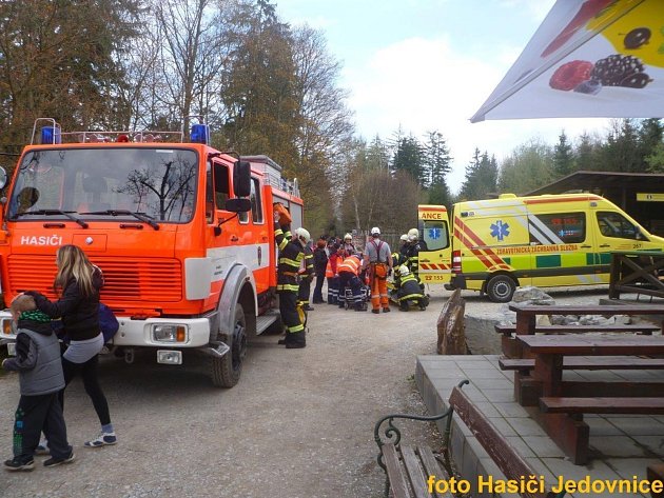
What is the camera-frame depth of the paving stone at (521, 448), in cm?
344.1
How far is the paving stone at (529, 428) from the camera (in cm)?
378.5
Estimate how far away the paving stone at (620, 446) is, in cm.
338.9
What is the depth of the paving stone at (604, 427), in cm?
371.1
